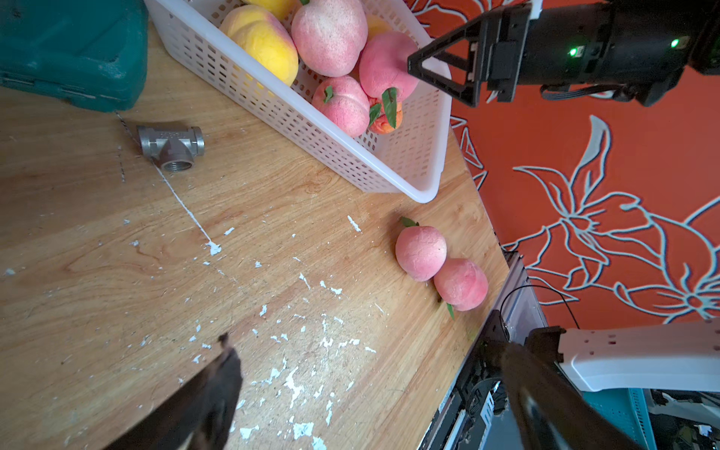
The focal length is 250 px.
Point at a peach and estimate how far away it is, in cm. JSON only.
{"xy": [328, 30], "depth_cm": 24.1}
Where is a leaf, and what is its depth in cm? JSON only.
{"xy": [391, 92], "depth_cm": 30.4}
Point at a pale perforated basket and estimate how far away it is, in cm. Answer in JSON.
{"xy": [388, 172], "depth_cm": 26.5}
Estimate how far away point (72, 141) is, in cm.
19.9
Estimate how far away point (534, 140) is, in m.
0.57
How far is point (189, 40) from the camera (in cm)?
20.9
